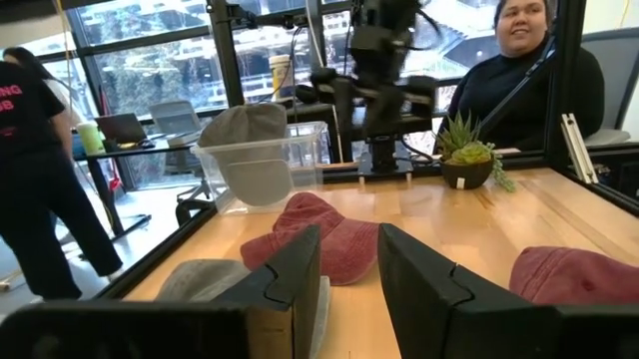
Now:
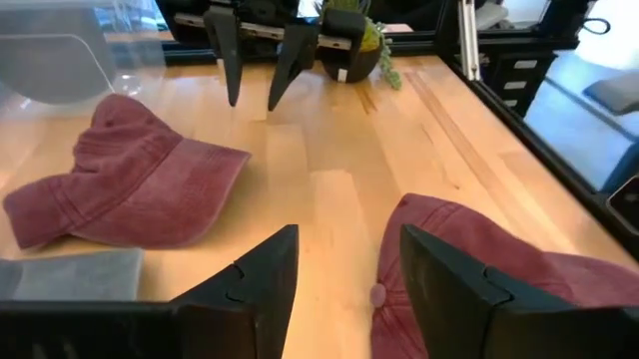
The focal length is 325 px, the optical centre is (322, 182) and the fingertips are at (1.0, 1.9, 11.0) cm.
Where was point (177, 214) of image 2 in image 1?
[346, 259]
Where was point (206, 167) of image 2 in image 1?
[365, 230]
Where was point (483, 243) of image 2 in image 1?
[602, 273]
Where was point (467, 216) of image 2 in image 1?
[584, 254]
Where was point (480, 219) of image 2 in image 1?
[597, 256]
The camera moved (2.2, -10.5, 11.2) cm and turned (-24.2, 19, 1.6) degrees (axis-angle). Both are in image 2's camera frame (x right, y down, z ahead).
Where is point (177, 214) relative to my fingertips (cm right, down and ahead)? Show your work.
Match in image 1: (346, 259)
Lens distortion: small
With the camera's turn undone = (346, 259) rotated by (24.2, -19, -1.6) degrees = (235, 119)
Parallax in y = 119 - 214 = -95 px
Pixels from centre = 119 - 182 = -63 px
Depth = (focal length × move down - pixels from centre × move ahead) / parallax = (325 × (-10.5) - (-63) × 11.2) / (-95) = (-3412.5 - (-705.6)) / (-95) = -2706.9 / (-95) = 28.5 cm
Right of the camera = (x - centre x) × depth / focal length = (177 - 322) × 28.5 / 325 = -12.7 cm
Down from the camera = (y - centre y) × depth / focal length = (214 - 182) × 28.5 / 325 = 2.8 cm
Offset = (right, down, depth) - fingertips = (-12.7, 2.8, 28.5) - (1.0, 1.9, 11.0) = (-13.7, 0.9, 17.5) cm
Between the fingers? no
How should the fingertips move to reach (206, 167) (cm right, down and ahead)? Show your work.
Match in image 1: (365, 230)
Lens distortion: small
With the camera's turn undone = (365, 230) rotated by (24.2, -19, -1.6) degrees = (253, 89)
Parallax in y = 89 - 167 = -78 px
Pixels from centre = 89 - 182 = -93 px
Depth = (focal length × move down - pixels from centre × move ahead) / parallax = (325 × (-10.5) - (-93) × 11.2) / (-78) = (-3412.5 - (-1041.6)) / (-78) = -2370.9 / (-78) = 30.4 cm
Right of the camera = (x - centre x) × depth / focal length = (206 - 322) × 30.4 / 325 = -10.9 cm
Down from the camera = (y - centre y) × depth / focal length = (167 - 182) × 30.4 / 325 = -1.4 cm
Offset = (right, down, depth) - fingertips = (-10.9, -1.4, 30.4) - (1.0, 1.9, 11.0) = (-11.9, -3.3, 19.4) cm
Between the fingers? no
